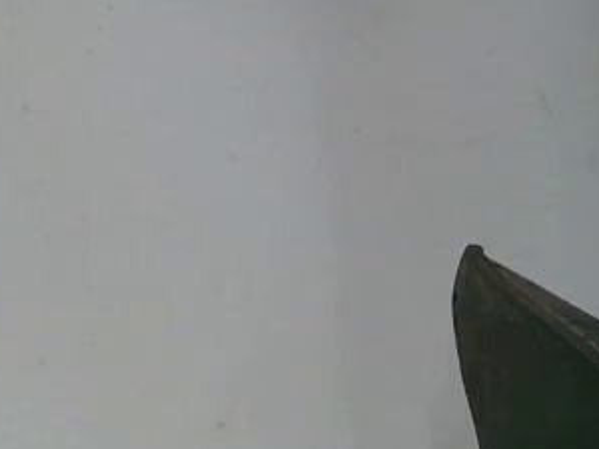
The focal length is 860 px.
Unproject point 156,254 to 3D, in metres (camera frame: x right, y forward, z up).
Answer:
(-0.086, 0.510, -0.017)

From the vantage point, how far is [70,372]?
51.2 centimetres

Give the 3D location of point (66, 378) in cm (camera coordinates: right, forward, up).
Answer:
(-14.0, 51.2, -9.2)

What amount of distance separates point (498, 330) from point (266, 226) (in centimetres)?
37.2

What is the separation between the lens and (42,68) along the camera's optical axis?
0.542 meters

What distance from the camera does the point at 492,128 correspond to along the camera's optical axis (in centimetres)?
48.0

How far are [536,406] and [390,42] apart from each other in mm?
403

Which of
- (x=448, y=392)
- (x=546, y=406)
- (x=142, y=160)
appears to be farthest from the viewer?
(x=142, y=160)

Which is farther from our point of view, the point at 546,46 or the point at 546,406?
the point at 546,46

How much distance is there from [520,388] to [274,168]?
387mm

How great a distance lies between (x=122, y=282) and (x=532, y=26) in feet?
0.906

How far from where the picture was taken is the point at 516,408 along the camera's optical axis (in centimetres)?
12.4

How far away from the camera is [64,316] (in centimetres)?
51.7

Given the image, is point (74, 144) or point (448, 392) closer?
point (448, 392)

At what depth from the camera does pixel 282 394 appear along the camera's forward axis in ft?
1.592

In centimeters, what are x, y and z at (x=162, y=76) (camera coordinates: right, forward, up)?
(-8.5, 52.4, 9.2)

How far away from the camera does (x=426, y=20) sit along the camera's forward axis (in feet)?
1.625

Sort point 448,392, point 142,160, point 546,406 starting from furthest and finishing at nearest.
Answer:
point 142,160 → point 448,392 → point 546,406

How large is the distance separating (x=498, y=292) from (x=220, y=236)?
0.380m

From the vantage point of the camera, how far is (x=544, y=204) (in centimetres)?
47.0

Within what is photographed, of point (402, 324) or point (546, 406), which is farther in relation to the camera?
point (402, 324)

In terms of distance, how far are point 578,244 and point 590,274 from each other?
0.054ft

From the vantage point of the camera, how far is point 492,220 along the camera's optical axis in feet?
1.556
